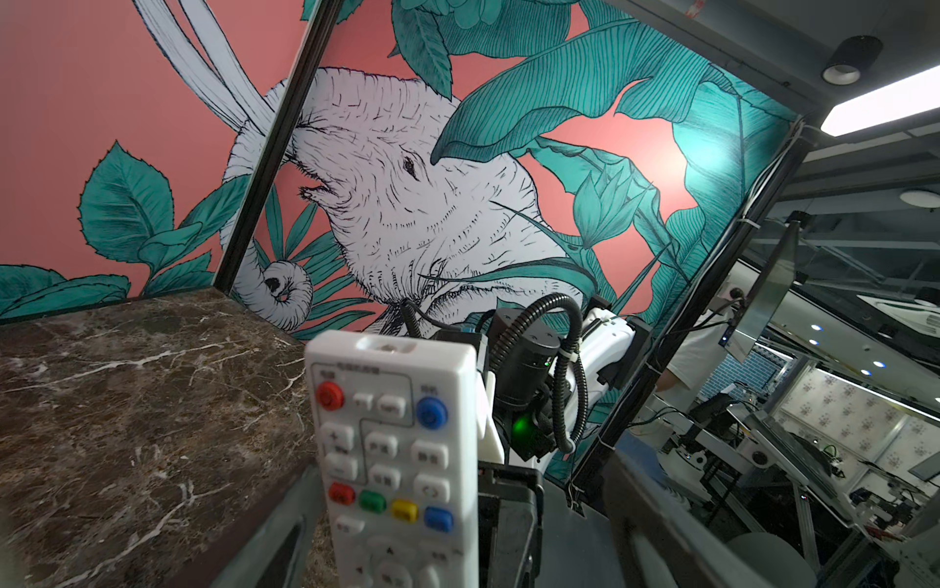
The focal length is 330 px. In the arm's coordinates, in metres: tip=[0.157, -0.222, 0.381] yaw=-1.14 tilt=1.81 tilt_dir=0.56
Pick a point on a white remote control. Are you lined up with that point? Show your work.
White remote control: pixel (393, 393)
Going straight down, the gripper lands at: (457, 474)
Error right in the image ≈ -0.026 m
Error up in the image ≈ 0.000 m
Image right, in the arm's axes = (cos(yaw), sin(yaw)) = (cos(-1.14), sin(-1.14)) = (0.418, -0.909)
Image up, in the arm's axes = (-sin(yaw), cos(yaw)) = (0.909, 0.418)
Move = error right × image right + error up × image up = -0.026 × (0.418, -0.909) + 0.000 × (0.909, 0.418) = (-0.011, 0.024) m
Target = tip + move = (0.157, -0.222) + (-0.011, 0.024) = (0.146, -0.198) m
Length of the move = √((-0.011)² + 0.024²) = 0.026 m
Lined up (within 0.02 m)? 0.026 ≥ 0.02, so no
